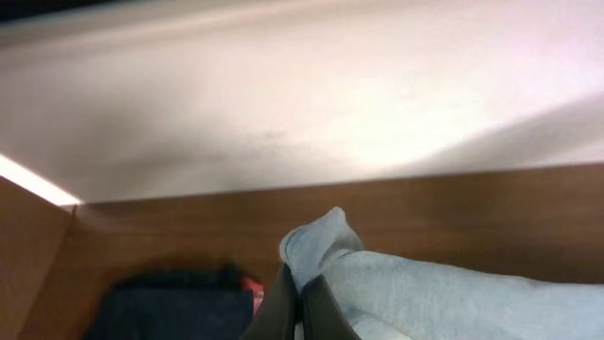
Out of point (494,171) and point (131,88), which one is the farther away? point (494,171)
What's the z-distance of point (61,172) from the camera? 59.8 cm
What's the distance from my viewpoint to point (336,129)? 49.4 cm
